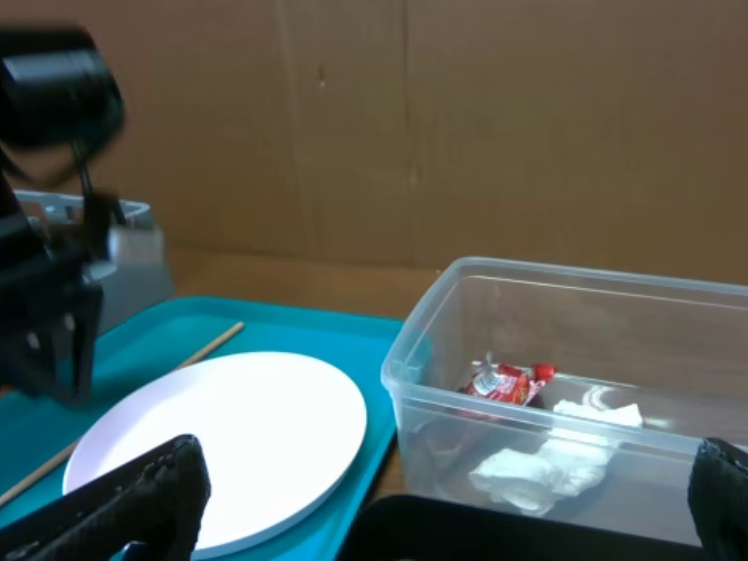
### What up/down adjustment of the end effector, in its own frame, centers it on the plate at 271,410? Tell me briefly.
Shift 17.6 centimeters down.

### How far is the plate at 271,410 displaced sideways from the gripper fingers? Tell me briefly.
Best guess: 13.2 centimeters to the left.

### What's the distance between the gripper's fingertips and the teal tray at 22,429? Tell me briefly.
About 42.2 centimeters.

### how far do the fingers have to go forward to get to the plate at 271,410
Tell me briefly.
23.0 centimeters or so.

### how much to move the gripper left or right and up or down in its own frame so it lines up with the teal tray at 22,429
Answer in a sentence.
Move the gripper 31.4 centimeters to the left and 18.3 centimeters down.

